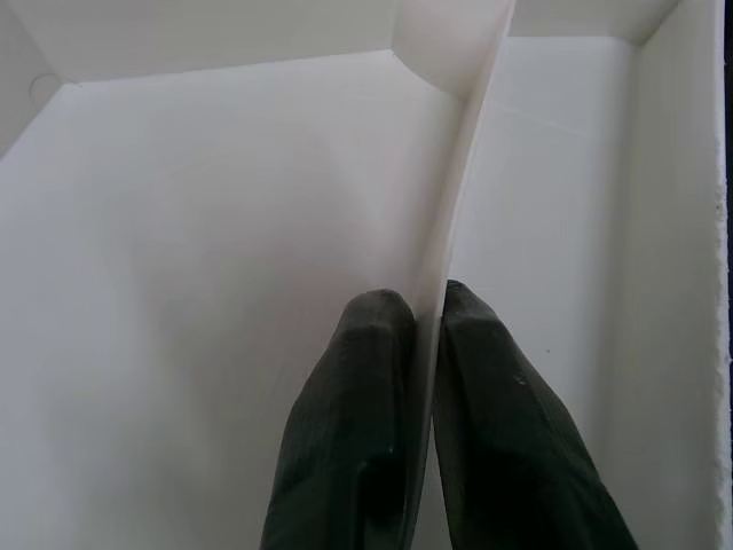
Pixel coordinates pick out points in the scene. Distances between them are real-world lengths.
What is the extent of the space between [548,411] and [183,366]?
0.09m

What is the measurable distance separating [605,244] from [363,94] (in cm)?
9.2

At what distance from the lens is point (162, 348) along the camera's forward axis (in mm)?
125

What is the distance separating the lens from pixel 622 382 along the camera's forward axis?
0.316 feet

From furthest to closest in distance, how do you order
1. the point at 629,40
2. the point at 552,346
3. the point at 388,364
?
the point at 629,40 > the point at 552,346 > the point at 388,364

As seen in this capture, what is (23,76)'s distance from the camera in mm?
191

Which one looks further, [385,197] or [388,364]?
[385,197]

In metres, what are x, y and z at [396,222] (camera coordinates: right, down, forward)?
(0.007, -0.015, 0.131)

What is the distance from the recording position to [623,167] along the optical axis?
12.6cm

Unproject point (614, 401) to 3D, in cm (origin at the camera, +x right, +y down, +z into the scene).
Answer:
(5.1, 2.6, 9.7)

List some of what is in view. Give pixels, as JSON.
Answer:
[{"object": "rib", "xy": [451, 207]}]

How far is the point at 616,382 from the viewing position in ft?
0.32

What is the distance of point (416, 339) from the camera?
0.08 metres

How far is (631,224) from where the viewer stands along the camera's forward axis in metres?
0.11

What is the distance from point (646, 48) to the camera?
5.42 inches

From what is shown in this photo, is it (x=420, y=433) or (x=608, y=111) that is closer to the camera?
(x=420, y=433)

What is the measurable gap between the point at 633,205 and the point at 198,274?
119mm

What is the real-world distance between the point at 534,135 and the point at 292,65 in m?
0.10
